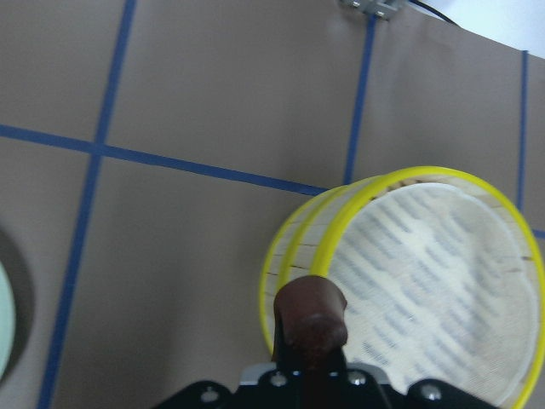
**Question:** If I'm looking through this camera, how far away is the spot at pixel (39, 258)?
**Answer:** 12.8 inches

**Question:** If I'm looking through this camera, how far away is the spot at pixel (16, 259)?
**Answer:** 12.5 inches

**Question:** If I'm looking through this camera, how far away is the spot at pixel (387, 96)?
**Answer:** 17.6 inches

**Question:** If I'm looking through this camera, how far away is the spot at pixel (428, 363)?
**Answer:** 13.1 inches

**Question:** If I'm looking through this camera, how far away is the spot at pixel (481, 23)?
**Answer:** 22.8 inches

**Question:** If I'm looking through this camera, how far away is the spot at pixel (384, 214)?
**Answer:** 12.9 inches

